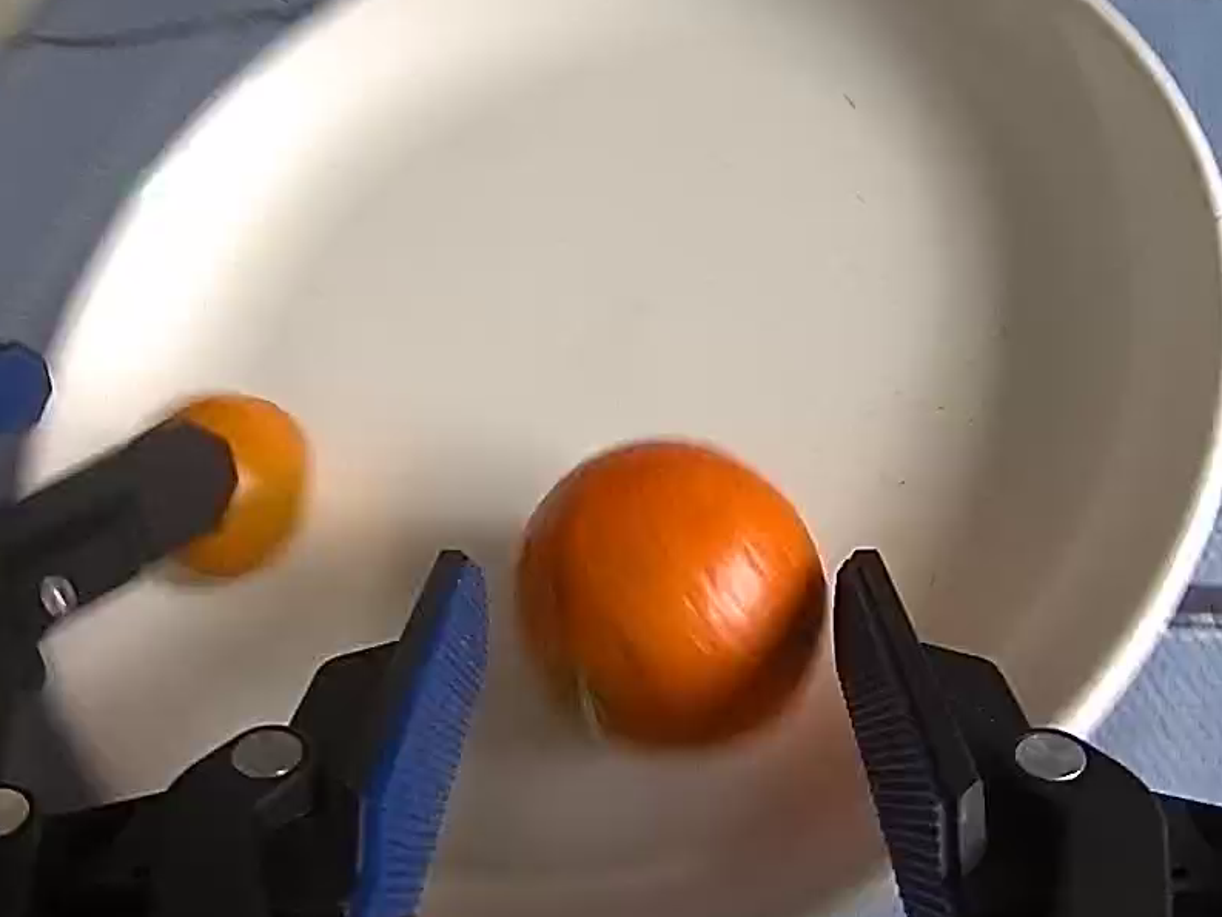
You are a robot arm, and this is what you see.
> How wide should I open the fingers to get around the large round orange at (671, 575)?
The width across the large round orange at (671, 575) works out to 0.043 metres.
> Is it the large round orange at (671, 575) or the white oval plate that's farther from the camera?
Comparing the white oval plate and the large round orange at (671, 575), the more distant object is the white oval plate.
